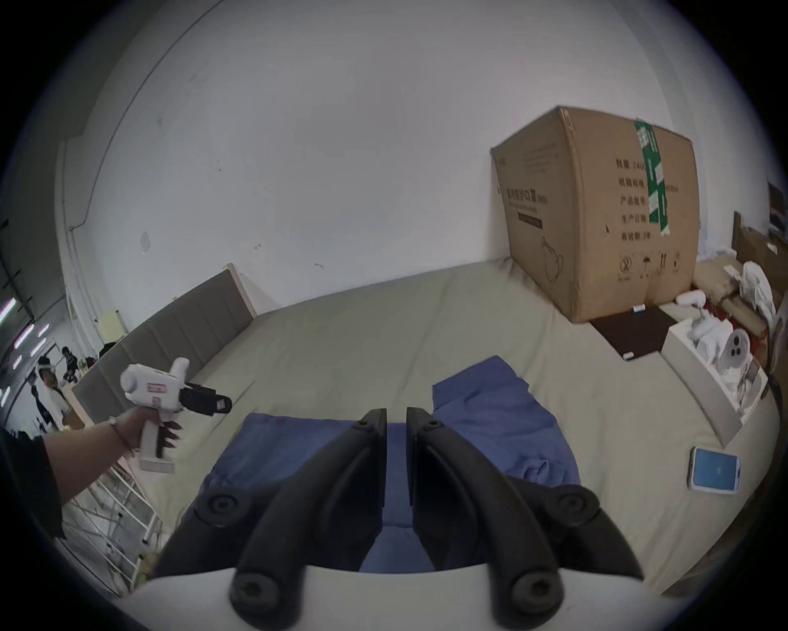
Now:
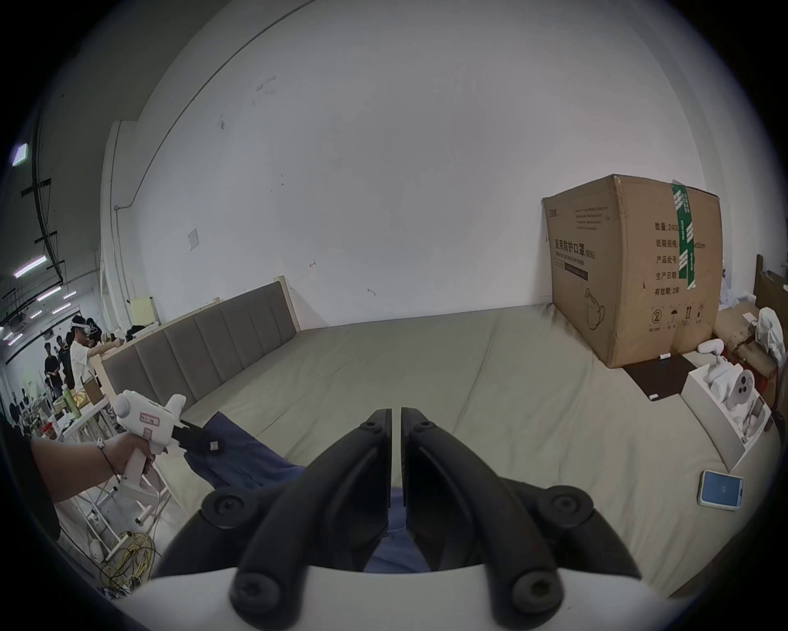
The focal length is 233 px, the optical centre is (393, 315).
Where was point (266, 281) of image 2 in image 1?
[215, 271]
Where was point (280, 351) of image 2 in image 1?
[236, 341]
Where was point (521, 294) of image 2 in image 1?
[475, 250]
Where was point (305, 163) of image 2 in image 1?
[239, 144]
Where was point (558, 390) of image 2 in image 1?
[513, 353]
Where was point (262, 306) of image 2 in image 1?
[214, 298]
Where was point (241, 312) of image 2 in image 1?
[192, 309]
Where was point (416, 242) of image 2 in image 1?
[358, 208]
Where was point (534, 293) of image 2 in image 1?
[489, 248]
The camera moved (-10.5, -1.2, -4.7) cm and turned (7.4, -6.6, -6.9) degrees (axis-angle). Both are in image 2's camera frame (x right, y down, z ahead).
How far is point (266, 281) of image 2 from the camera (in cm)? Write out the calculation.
Match in image 1: (215, 271)
Lens distortion: too large to triangulate
Depth by eye: about 144.5 cm
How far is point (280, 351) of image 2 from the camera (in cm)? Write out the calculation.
Match in image 1: (236, 341)
Lens distortion: too large to triangulate
Depth by eye: about 114.4 cm
